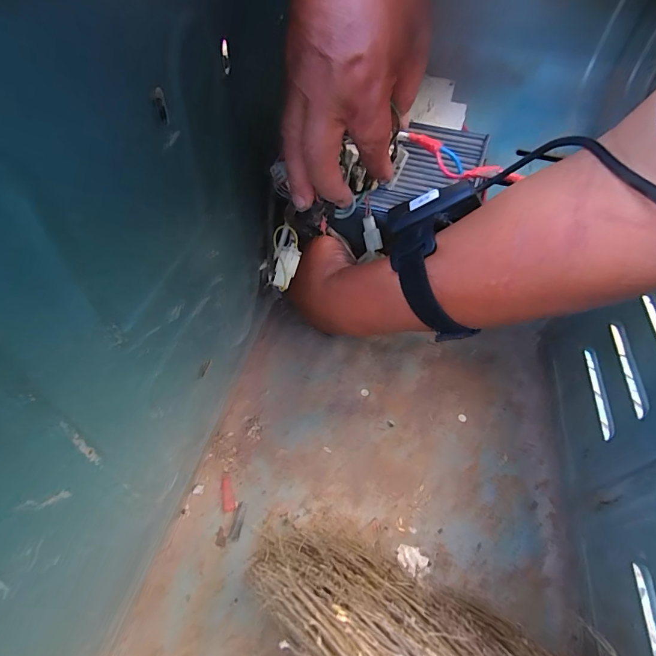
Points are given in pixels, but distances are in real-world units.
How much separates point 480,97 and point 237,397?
15.63 inches

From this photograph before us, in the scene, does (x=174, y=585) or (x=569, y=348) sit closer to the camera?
(x=174, y=585)

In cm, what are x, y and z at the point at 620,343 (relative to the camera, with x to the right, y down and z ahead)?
(25.2, 1.3, 33.3)

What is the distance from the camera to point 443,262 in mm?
248

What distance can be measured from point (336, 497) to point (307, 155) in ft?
0.92

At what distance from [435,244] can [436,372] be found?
218 millimetres

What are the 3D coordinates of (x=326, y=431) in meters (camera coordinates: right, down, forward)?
(-0.001, 0.103, 0.389)

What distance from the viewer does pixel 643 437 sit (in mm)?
279

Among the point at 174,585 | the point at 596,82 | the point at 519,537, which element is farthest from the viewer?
the point at 596,82

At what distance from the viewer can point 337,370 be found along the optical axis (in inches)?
17.08

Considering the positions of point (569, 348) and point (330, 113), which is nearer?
point (330, 113)

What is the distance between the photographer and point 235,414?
1.273ft

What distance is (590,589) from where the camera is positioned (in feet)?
0.96

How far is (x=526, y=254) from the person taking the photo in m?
0.20

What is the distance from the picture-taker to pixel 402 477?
0.36 meters

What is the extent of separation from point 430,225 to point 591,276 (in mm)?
105

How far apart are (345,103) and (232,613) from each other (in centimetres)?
36.2

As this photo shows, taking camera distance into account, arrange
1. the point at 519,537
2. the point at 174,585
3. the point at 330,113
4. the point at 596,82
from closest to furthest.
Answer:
the point at 330,113 < the point at 174,585 < the point at 519,537 < the point at 596,82

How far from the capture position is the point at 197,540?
31.8cm

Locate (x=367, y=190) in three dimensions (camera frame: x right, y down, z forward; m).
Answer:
(0.035, -0.121, 0.342)

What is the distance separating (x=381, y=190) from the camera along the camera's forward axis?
34.8 centimetres

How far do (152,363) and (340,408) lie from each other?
218 millimetres
